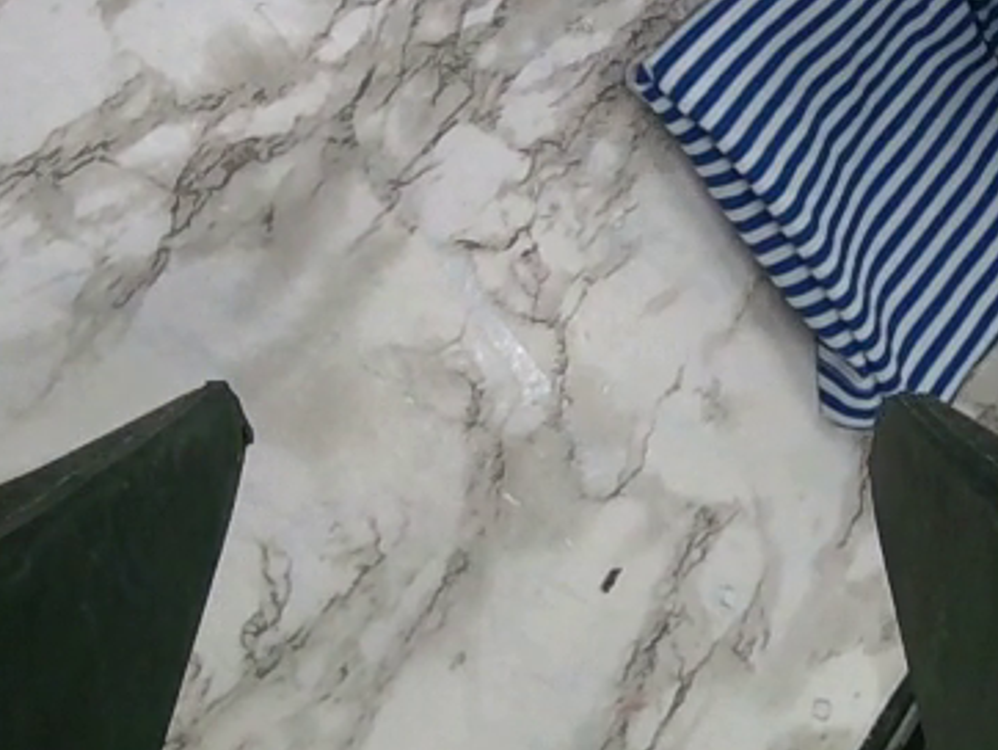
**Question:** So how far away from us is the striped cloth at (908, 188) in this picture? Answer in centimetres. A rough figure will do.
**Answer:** approx. 44 cm

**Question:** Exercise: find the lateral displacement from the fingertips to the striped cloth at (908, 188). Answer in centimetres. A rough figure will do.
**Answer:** 13 cm to the right

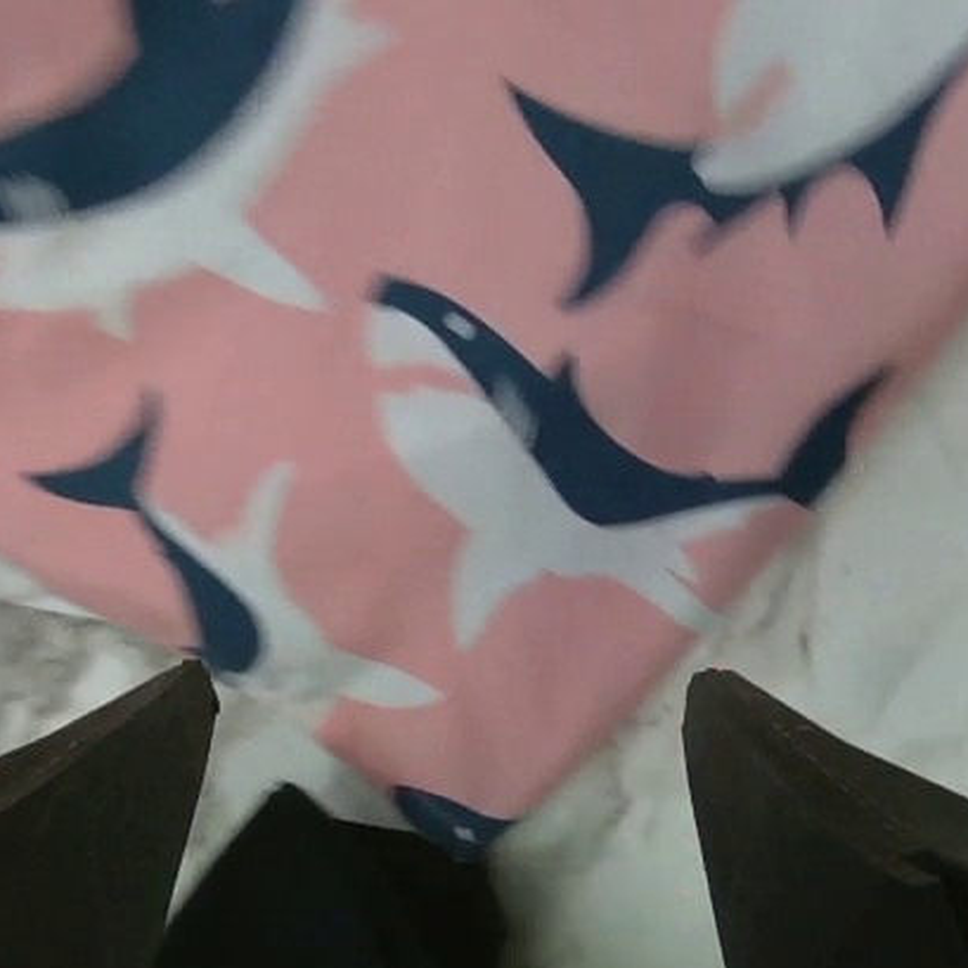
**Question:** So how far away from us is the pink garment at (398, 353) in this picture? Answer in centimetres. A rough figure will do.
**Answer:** approx. 23 cm

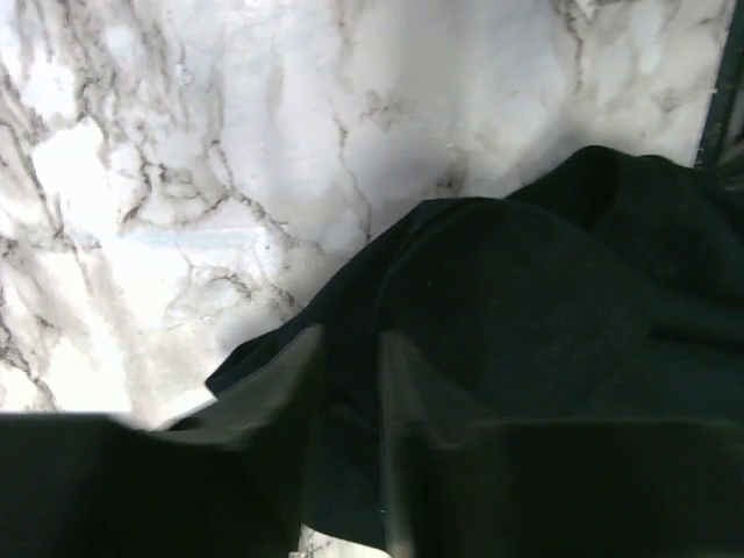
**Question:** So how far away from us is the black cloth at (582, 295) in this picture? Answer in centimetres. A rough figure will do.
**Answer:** approx. 16 cm

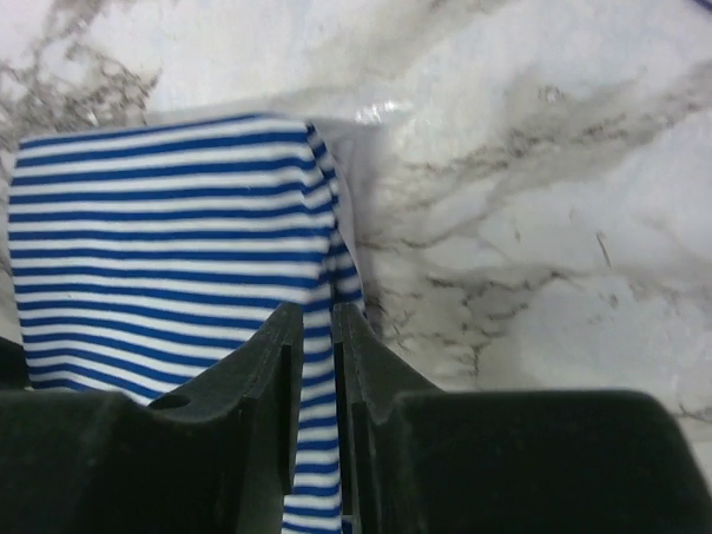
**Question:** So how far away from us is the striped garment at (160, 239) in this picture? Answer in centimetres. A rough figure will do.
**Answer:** approx. 21 cm

